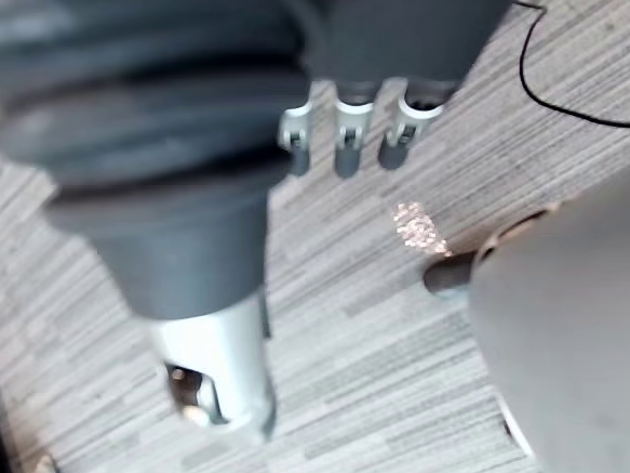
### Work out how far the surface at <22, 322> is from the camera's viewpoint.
0.919m

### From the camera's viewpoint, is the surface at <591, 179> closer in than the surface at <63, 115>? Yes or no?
no

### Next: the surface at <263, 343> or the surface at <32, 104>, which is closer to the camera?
the surface at <32, 104>

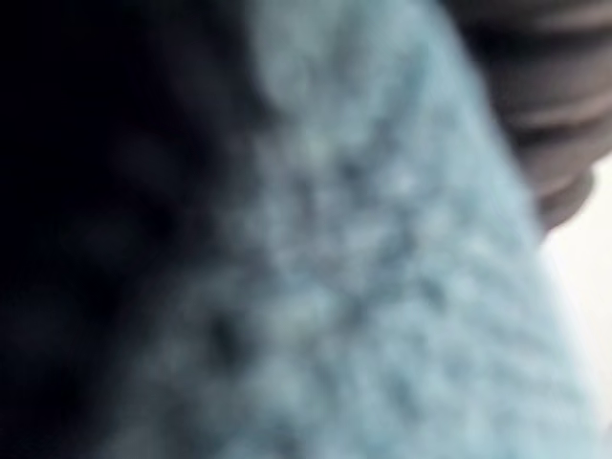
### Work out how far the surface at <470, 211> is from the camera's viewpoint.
0.101m

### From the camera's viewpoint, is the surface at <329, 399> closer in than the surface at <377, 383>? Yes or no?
yes

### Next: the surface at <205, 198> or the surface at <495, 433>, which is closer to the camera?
the surface at <205, 198>

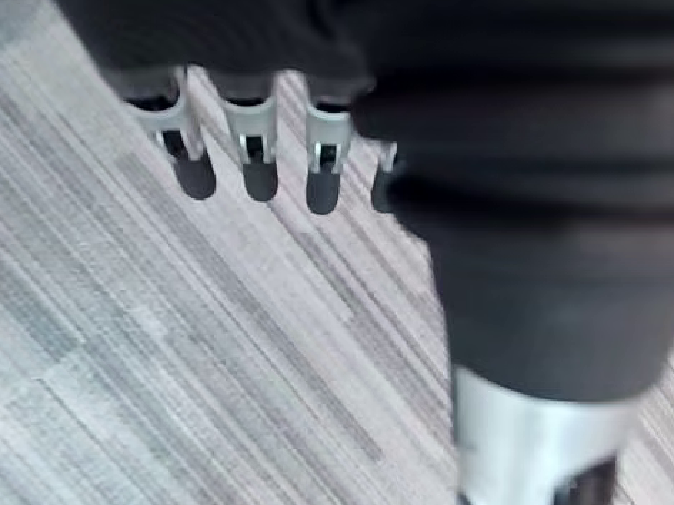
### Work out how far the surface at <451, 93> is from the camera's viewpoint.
0.077m

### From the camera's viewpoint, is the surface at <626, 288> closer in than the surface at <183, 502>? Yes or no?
yes

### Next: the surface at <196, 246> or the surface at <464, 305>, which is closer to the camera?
the surface at <464, 305>

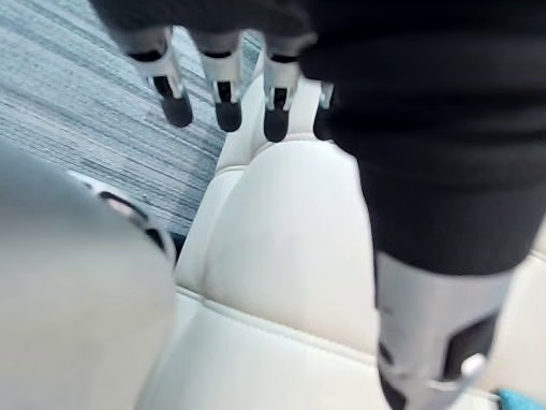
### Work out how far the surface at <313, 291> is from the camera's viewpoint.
0.255m

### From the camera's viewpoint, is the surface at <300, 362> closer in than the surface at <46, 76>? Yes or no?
yes

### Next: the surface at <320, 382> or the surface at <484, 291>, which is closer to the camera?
the surface at <484, 291>

